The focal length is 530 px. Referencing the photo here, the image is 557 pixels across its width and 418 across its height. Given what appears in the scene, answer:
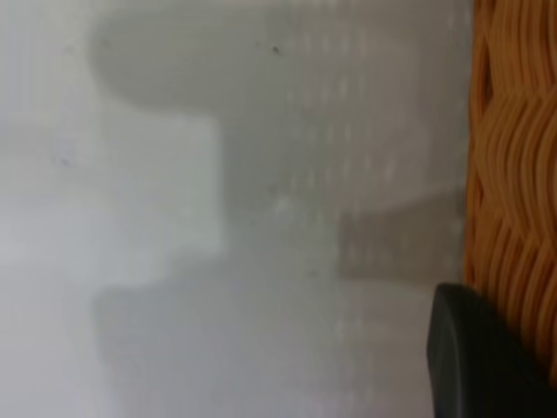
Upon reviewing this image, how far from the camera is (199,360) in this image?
171 mm

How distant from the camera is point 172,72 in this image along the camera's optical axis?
155 mm

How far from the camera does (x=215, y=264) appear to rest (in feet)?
0.544

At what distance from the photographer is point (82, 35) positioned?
0.152 meters

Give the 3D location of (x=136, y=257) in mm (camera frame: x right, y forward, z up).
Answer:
(-46, 164, -13)

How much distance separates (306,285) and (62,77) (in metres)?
0.095

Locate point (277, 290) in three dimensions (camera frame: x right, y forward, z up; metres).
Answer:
(-0.002, 0.168, -0.024)

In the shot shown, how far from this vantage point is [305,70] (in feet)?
0.513

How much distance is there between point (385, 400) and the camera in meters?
0.177

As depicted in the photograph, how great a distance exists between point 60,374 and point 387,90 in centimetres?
13.4

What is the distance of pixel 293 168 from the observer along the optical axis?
0.161m

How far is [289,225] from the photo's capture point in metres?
0.165

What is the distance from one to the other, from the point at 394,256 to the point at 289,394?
2.24 inches

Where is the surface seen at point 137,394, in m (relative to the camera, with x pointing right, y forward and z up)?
(-0.047, 0.172, -0.058)

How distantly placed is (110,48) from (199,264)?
6.8 cm

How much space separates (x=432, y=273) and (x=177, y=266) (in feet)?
0.265

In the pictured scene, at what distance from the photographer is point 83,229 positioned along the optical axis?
0.162 m

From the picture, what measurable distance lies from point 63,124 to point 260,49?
61 millimetres
